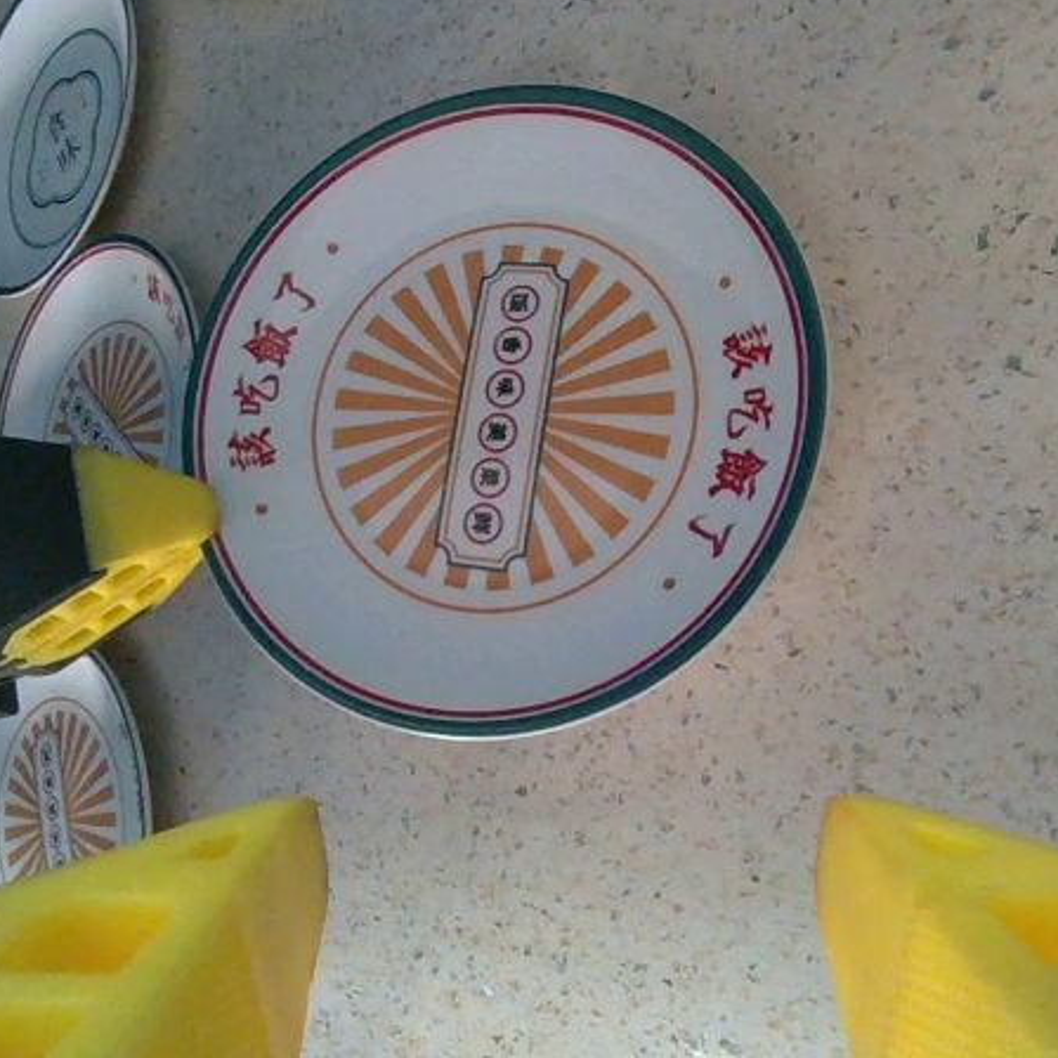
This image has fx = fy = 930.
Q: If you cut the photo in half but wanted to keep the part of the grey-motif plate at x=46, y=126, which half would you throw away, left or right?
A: right
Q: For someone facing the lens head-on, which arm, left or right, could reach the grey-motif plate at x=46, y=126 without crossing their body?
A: right
